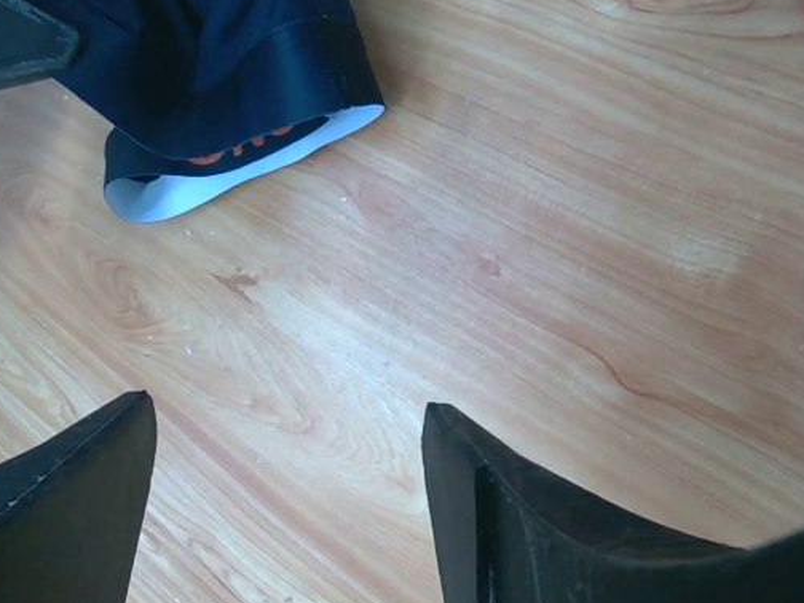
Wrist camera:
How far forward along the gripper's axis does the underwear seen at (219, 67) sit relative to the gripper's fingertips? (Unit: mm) 152
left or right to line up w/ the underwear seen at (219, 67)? left
